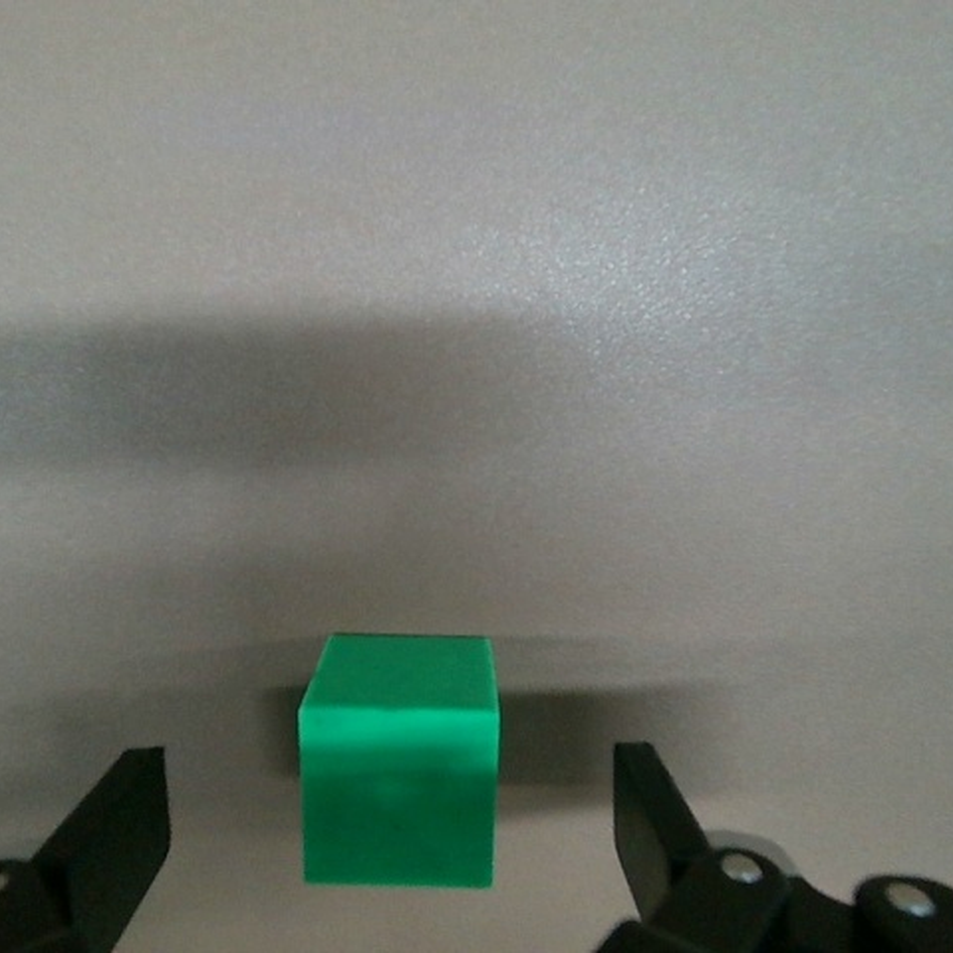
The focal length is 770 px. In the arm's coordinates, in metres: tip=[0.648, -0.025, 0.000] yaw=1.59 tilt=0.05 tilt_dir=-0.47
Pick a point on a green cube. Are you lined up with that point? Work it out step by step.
Green cube: pixel (402, 785)
Going straight down, the gripper lands at: (391, 759)
Error right in the image ≈ 0.004 m
Error up in the image ≈ 0.010 m (as if seen from straight overhead; perspective puts the point's pixel below the landing spot)
Image right, in the arm's axes = (cos(yaw), sin(yaw)) = (cos(1.59), sin(1.59)) = (-0.019, 1.000)
Image up, in the arm's axes = (-sin(yaw), cos(yaw)) = (-1.000, -0.019)
Move = error right × image right + error up × image up = 0.004 × (-0.019, 1.000) + 0.010 × (-1.000, -0.019) = (-0.010, 0.004) m
New position = tip + move = (0.648, -0.025) + (-0.010, 0.004) = (0.638, -0.021) m
Distance to move = √((-0.010)² + 0.004²) = 0.011 m
Lined up (within 0.02 m)? 0.011 < 0.02, so yes
